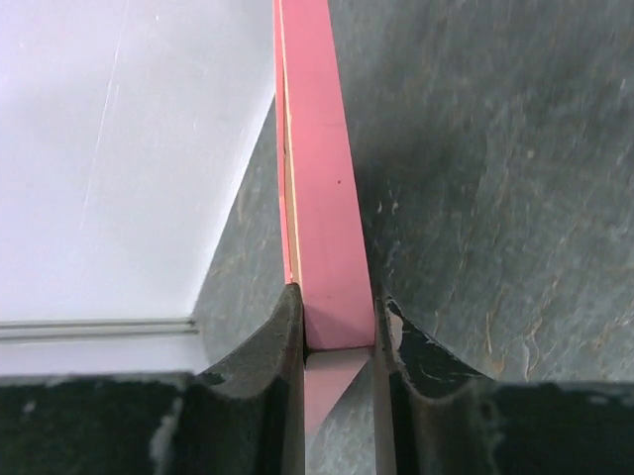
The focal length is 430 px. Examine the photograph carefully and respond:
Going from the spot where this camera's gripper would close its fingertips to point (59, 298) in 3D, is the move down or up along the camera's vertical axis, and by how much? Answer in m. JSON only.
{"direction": "down", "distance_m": 0.095}

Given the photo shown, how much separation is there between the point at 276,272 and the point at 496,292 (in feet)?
1.240

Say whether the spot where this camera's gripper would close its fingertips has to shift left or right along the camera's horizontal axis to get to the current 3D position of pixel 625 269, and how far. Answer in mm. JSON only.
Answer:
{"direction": "right", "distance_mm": 201}

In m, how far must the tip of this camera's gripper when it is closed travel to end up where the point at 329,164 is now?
0.045

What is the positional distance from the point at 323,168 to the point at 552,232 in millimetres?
249

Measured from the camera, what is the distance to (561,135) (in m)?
0.320

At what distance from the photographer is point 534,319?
32.6 centimetres

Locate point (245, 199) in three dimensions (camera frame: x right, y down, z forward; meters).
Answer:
(-0.127, -0.069, 0.781)

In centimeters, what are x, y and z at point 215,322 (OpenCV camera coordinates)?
(-19.5, 16.4, 84.5)

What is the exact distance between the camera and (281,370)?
3.05 inches

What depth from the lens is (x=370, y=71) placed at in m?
0.522

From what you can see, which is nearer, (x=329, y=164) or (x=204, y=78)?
(x=329, y=164)

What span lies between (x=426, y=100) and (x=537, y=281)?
22.0 centimetres

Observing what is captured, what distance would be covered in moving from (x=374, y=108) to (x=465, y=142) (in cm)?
14.8

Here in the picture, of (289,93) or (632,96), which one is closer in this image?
(289,93)

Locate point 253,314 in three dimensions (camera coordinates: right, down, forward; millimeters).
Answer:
(-104, 127, 717)

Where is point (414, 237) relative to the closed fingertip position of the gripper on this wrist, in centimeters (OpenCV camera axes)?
(9.2, -2.0, 28.9)

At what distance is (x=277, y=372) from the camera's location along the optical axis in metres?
0.075

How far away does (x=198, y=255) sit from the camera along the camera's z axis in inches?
35.67

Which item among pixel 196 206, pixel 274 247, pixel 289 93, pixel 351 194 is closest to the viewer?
pixel 351 194

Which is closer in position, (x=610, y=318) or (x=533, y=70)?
(x=610, y=318)

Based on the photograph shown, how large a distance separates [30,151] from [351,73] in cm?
49.2

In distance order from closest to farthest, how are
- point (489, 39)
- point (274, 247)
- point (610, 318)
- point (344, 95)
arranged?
point (610, 318) → point (489, 39) → point (344, 95) → point (274, 247)

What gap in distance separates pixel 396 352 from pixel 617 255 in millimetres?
275

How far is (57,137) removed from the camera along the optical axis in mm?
671

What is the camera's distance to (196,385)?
0.035m

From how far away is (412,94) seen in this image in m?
0.458
